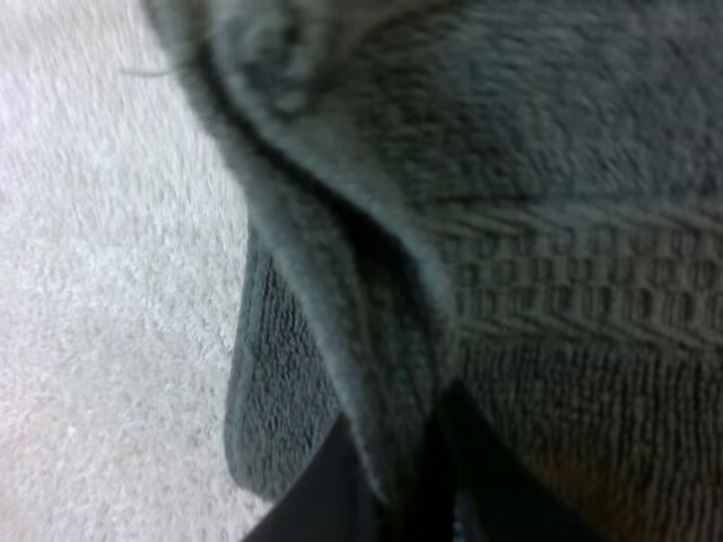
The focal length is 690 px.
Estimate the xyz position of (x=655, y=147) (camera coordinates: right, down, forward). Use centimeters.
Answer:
(5.6, -2.6, 13.6)

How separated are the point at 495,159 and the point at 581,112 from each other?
0.019 meters

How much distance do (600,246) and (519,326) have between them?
0.077ft

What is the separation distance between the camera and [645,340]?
5.38 inches

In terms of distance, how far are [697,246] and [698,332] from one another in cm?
1.7

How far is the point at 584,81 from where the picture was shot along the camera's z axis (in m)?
0.140

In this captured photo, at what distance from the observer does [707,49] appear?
0.133 metres

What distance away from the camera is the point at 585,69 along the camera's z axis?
0.140m

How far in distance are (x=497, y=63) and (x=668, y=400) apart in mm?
77

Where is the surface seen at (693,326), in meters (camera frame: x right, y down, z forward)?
(0.062, 0.009, 0.134)

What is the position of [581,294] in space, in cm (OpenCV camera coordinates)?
(4.3, 0.3, 14.0)

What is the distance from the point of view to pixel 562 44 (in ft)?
0.466

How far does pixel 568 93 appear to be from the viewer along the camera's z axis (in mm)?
141

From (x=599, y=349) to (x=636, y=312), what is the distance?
1.0cm

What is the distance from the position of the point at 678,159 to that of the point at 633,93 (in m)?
0.016

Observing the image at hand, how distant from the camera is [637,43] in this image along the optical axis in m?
0.137

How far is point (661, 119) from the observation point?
13.6 centimetres

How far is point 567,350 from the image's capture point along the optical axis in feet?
0.466
